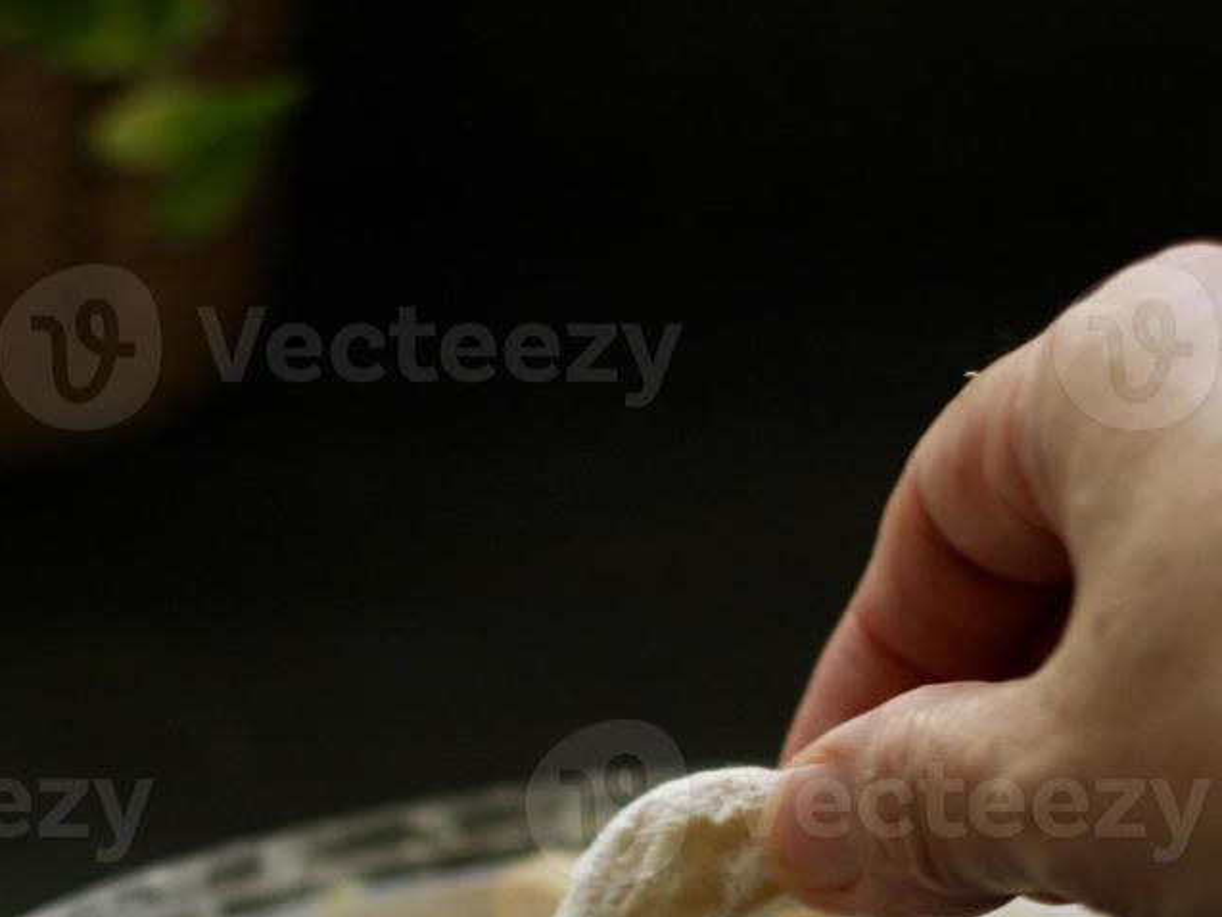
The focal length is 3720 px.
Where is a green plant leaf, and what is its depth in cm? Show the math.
Pixel: (196, 146)
Edges: (102, 164), (304, 98)
Size in pixels = √((304 - 102)² + (164 - 98)²) = 213 px
True size ≈ 4.7 cm
Depth = focal length · true size / size in pixels = 3720 · 4.7 / 213 = 82.1 cm
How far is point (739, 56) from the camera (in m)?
1.050
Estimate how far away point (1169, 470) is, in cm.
46.6
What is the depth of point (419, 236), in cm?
108.8
